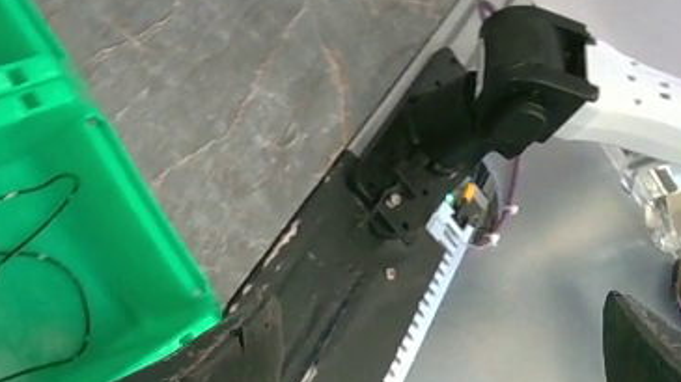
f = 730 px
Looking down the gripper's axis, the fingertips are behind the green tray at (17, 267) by 112mm.
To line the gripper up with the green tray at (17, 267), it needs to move 192mm to the left.
